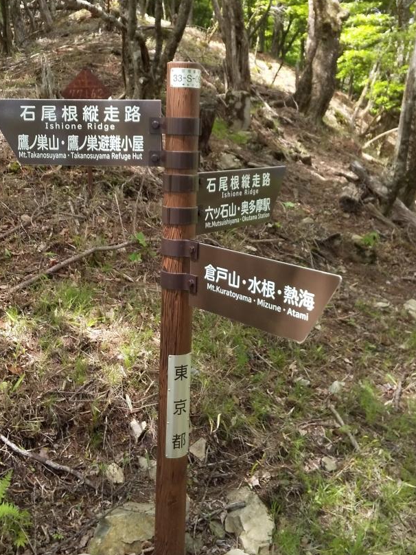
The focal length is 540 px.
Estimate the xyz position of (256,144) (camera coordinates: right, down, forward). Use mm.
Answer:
(775, -2140, 8477)

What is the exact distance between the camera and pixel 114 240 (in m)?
5.00

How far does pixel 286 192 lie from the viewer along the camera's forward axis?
25.8 feet

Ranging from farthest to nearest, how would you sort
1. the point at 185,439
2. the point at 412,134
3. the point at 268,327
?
1. the point at 412,134
2. the point at 185,439
3. the point at 268,327

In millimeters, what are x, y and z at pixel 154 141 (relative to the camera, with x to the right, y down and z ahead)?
(-239, -610, 2354)

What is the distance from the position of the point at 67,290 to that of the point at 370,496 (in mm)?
2587

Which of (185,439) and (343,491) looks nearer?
(185,439)

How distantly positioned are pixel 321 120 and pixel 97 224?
27.5 ft

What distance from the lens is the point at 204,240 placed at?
5455mm

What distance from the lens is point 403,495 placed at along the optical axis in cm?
359

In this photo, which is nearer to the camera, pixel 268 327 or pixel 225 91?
pixel 268 327

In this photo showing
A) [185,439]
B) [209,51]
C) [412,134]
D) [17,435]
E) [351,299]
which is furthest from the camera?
[209,51]

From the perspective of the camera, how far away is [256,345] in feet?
14.7

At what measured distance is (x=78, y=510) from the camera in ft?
10.4

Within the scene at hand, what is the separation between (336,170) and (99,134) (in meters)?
8.20

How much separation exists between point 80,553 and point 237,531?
0.87 metres

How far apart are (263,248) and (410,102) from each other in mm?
3734

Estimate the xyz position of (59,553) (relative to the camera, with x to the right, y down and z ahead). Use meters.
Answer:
(-0.79, 1.45, 2.97)

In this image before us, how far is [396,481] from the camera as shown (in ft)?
12.2

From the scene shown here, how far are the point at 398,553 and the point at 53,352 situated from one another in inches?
96.7

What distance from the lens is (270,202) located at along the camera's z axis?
2643 millimetres

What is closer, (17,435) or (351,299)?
(17,435)

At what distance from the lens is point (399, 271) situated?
7194 mm
